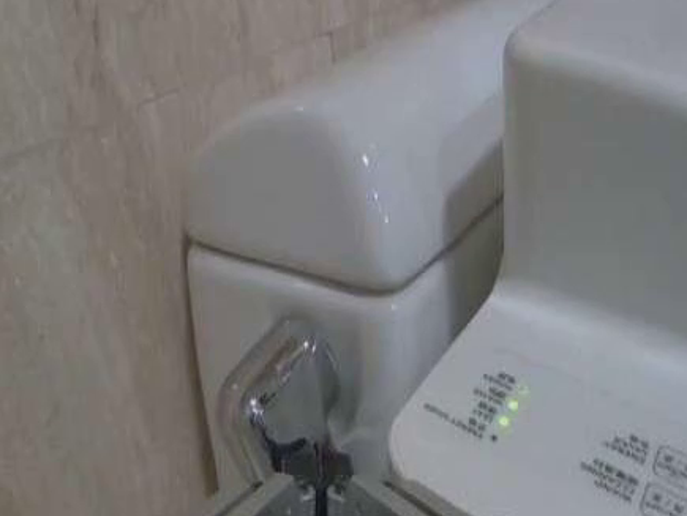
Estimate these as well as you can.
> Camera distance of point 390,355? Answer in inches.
~10 inches
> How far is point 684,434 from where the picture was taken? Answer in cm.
~21 centimetres
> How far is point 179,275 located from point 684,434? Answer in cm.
~27 centimetres
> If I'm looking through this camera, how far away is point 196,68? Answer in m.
~0.33 metres
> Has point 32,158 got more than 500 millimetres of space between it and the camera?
no
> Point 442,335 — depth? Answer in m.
~0.28 metres
